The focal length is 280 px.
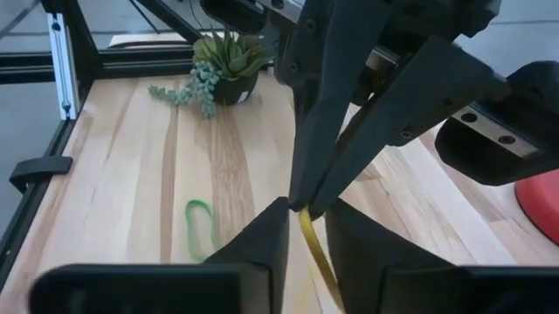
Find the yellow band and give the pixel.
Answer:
(316,253)

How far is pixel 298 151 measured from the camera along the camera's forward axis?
101 millimetres

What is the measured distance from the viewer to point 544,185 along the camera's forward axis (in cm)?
34.1

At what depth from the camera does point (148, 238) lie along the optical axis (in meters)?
0.289

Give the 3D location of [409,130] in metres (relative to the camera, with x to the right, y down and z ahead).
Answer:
(0.058, -0.013, 0.128)

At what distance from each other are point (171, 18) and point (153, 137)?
7.79 inches

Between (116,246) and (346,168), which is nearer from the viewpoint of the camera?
(346,168)

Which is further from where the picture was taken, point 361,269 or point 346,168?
point 346,168

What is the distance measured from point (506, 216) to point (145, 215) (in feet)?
1.374

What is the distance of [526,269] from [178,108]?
0.458 meters

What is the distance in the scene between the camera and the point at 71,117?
1.343 ft

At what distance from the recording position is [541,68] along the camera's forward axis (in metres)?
0.113

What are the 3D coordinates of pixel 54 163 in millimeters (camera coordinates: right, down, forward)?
(-273, 6, 339)

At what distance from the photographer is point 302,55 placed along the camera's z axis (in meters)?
0.129

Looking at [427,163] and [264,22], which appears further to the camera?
[427,163]

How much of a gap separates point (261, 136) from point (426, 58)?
0.319 meters

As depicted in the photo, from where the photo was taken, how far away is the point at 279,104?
46.7cm

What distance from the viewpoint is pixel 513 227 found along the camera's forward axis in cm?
32.8
